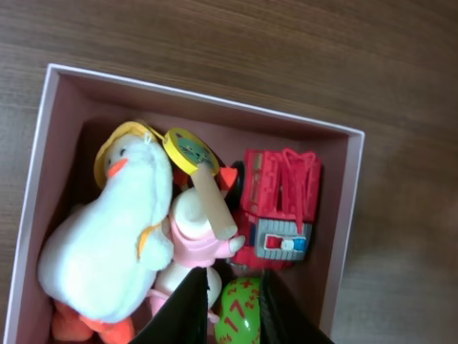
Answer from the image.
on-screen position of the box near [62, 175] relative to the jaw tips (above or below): Above.
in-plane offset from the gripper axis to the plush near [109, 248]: 7.8 cm to the left / 5.4 cm down.
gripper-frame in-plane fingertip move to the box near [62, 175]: 11.7 cm to the left / 2.1 cm down.
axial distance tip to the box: 11.4 cm.
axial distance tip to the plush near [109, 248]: 7.9 cm.
